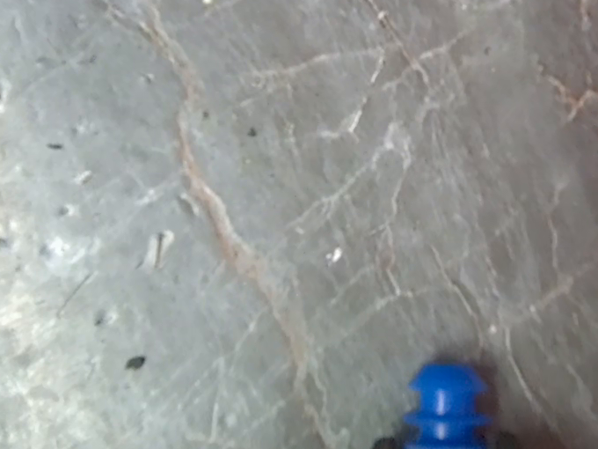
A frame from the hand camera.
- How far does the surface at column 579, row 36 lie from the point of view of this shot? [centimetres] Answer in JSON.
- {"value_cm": 10.0}
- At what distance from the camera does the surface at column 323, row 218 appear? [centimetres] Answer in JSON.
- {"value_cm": 10.4}
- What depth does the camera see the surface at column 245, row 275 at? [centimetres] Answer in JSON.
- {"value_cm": 10.6}
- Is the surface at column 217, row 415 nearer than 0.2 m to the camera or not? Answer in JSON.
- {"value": true}
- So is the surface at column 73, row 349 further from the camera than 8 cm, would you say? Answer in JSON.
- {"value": true}
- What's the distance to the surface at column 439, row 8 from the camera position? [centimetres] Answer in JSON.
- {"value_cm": 10.2}
